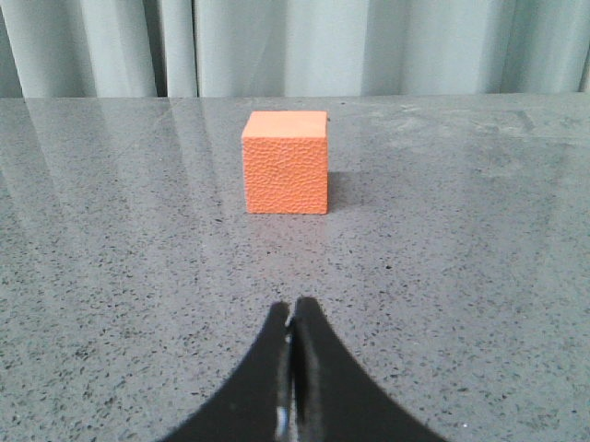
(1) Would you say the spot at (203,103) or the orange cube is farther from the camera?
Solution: The spot at (203,103).
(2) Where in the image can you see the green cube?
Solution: I can't spot any green cube.
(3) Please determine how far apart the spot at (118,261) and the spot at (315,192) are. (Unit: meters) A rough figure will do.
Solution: Approximately 0.14 meters.
